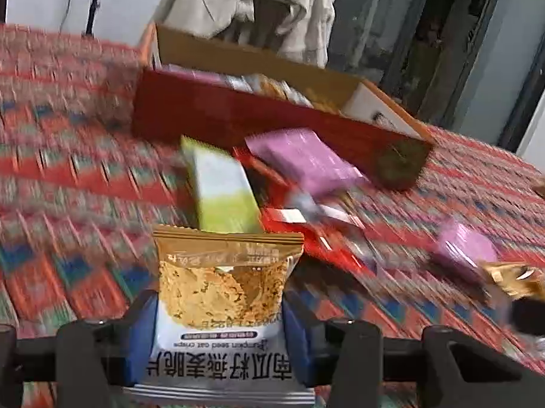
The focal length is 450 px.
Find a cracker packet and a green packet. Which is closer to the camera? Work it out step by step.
Cracker packet: at (219, 283), depth: about 14.5 cm
Green packet: at (226, 205), depth: about 31.2 cm
Depths: 14.5 < 31.2
Answer: cracker packet
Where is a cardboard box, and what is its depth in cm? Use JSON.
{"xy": [381, 140], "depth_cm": 44.5}
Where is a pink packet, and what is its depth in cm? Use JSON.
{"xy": [296, 151], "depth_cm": 38.0}
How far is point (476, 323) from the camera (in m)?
0.30
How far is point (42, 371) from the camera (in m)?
0.09
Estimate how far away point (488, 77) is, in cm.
229.9
